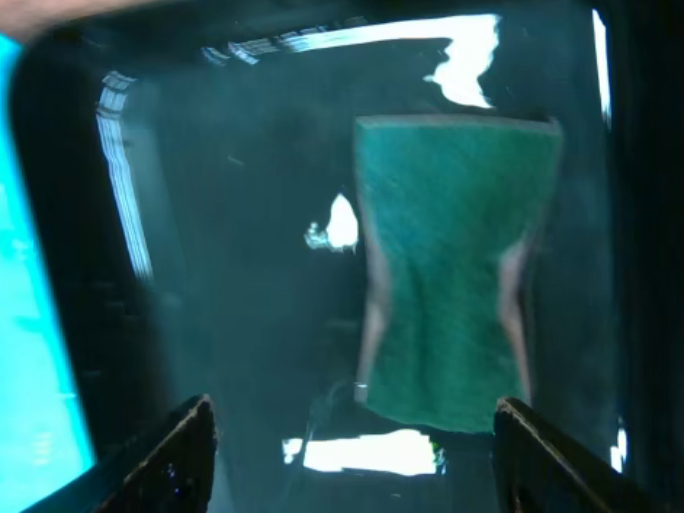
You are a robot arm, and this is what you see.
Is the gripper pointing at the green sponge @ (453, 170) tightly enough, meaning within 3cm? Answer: nope
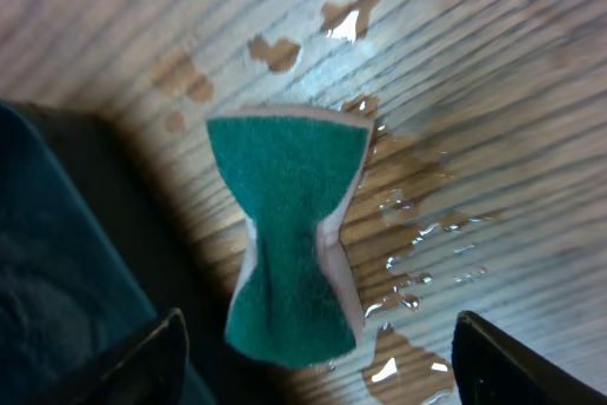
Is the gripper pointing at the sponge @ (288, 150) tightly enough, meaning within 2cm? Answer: nope
